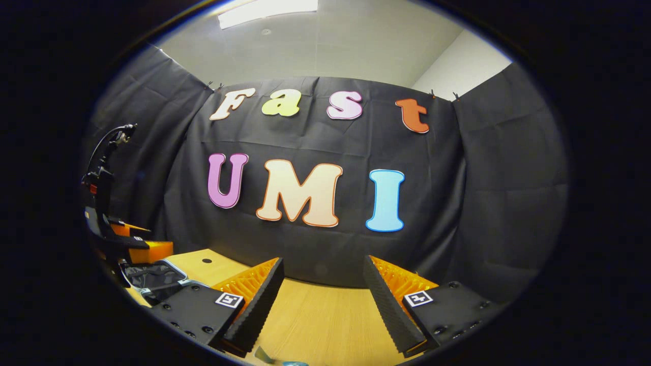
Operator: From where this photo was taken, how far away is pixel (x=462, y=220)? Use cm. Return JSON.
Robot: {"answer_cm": 61.5}
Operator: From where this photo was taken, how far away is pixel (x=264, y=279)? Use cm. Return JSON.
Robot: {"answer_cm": 10.2}
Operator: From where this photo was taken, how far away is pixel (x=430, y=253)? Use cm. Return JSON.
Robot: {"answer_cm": 65.0}
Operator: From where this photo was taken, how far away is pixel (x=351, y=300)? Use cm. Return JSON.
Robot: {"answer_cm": 54.1}
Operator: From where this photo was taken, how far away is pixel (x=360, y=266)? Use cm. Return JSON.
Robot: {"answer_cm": 65.0}
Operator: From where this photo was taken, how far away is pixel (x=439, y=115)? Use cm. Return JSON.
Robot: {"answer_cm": 73.8}
